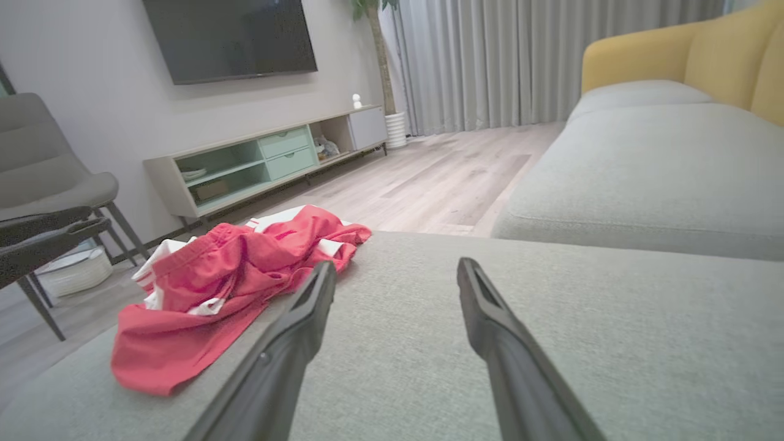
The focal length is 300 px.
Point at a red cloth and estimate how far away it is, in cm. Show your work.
Position in the image: (241, 265)
Endpoints: (196, 239), (254, 319)
Size in pixels = sqrt((254 - 196)**2 + (319 - 239)**2) = 99 px
True size ~ 10.4 cm
Distance from the camera = focal length * true size / size in pixels = 300 * 10.4 / 99 = 31.5 cm
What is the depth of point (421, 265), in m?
0.352
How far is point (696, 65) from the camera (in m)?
1.574
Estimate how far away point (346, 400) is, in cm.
20.8
